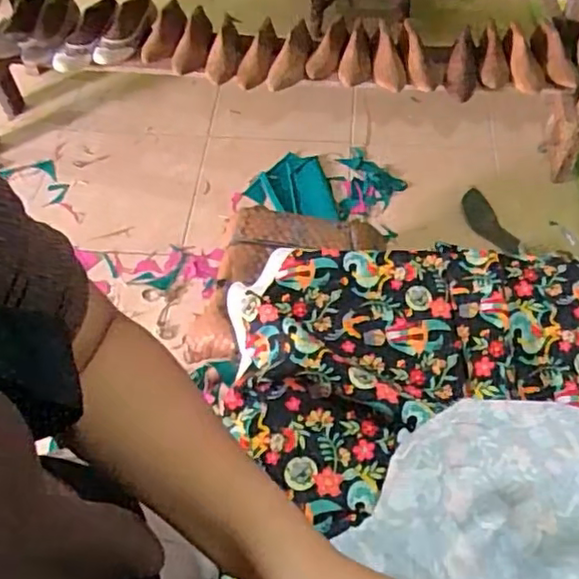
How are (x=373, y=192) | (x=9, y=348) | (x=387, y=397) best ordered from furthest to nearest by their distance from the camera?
(x=373, y=192), (x=387, y=397), (x=9, y=348)

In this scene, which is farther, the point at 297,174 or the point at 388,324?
the point at 297,174

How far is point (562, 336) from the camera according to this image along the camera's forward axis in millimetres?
586

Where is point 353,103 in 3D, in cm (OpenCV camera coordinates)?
(18.4, -53.4, 173.7)

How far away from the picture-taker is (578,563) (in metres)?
0.46

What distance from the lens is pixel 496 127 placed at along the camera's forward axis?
1.62m

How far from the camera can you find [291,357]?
56.2cm

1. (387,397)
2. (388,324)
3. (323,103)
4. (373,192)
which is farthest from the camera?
(323,103)

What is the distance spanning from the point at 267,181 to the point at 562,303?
3.577ft

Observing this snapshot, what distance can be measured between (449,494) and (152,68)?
127.2cm

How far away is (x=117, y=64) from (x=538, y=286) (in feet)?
4.02

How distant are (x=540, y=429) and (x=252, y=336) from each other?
0.894 feet

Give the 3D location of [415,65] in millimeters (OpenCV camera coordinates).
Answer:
(301, -537, 1427)

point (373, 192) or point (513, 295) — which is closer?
point (513, 295)

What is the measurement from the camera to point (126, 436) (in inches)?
12.45

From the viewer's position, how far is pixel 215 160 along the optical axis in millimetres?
1650

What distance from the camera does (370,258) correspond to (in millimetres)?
650

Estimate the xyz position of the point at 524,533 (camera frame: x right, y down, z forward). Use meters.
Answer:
(0.177, 0.182, 0.467)

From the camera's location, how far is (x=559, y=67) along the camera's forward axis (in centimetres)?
136.9

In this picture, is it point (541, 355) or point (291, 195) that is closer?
point (541, 355)

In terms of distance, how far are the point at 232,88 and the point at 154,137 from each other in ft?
0.82

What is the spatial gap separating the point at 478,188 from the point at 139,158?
2.994 ft

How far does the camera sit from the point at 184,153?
5.446ft
